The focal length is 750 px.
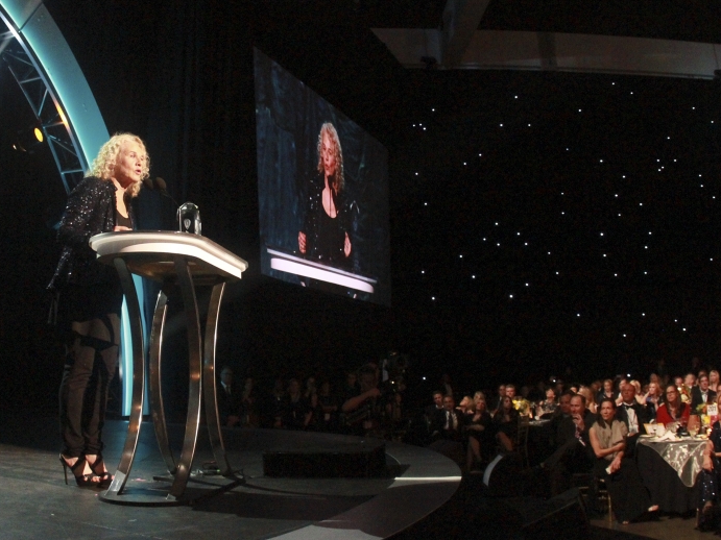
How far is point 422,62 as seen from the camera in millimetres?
10101

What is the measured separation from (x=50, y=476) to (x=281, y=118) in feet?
15.7

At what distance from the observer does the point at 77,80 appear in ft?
16.5

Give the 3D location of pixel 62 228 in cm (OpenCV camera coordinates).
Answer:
(-82, -11, 204)

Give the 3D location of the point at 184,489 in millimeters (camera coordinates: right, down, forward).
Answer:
(-442, 551, 1875)

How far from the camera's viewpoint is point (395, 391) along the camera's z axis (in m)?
7.22

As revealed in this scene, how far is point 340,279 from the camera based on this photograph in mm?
7503

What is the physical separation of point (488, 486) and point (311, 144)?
4.94m

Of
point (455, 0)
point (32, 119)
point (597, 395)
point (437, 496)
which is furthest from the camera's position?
point (455, 0)

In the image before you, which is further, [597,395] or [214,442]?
[597,395]

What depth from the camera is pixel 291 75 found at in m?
6.81

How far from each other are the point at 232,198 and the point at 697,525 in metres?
4.21

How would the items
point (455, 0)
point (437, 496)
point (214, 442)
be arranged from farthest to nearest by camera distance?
1. point (455, 0)
2. point (214, 442)
3. point (437, 496)

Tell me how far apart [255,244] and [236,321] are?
70 centimetres

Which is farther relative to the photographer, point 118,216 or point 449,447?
point 449,447

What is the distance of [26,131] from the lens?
19.2ft

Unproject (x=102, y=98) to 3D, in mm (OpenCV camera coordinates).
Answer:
(-1875, -1249, 5385)

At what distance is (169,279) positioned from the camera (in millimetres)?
2257

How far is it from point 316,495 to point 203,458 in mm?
786

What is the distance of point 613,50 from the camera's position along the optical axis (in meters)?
10.4

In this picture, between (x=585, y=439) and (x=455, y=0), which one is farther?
(x=455, y=0)

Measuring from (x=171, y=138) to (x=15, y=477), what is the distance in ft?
13.1

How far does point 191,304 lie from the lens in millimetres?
1993
